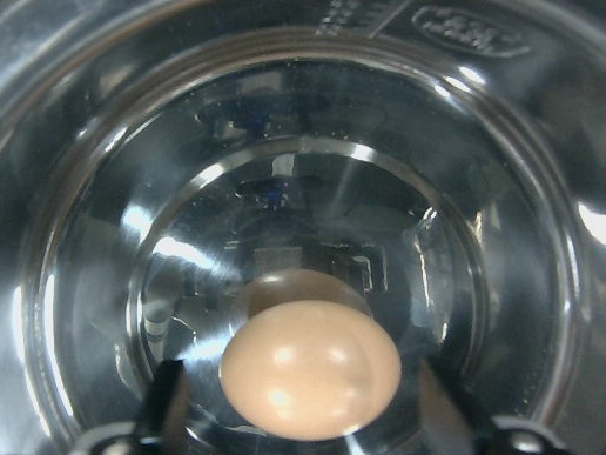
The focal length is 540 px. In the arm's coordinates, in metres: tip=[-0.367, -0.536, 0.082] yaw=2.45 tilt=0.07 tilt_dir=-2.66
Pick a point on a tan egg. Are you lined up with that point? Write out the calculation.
Tan egg: at (311, 370)
Spot straight below the gripper: (301, 385)
Offset right in the image ≈ 0.003 m
Offset up in the image ≈ 0.008 m
Image right, in the arm's axes = (cos(yaw), sin(yaw)) = (cos(2.45), sin(2.45)) = (-0.770, 0.638)
Image up, in the arm's axes = (-sin(yaw), cos(yaw)) = (-0.638, -0.770)
Move = offset right × image right + offset up × image up = 0.003 × (-0.770, 0.638) + 0.008 × (-0.638, -0.770) = (-0.007, -0.004) m
New position = tip + move = (-0.367, -0.536) + (-0.007, -0.004) = (-0.374, -0.540) m
Length of the move = √((-0.007)² + (-0.004)²) = 0.008 m
Lined up (within 0.02 m)? 0.008 < 0.02, so yes
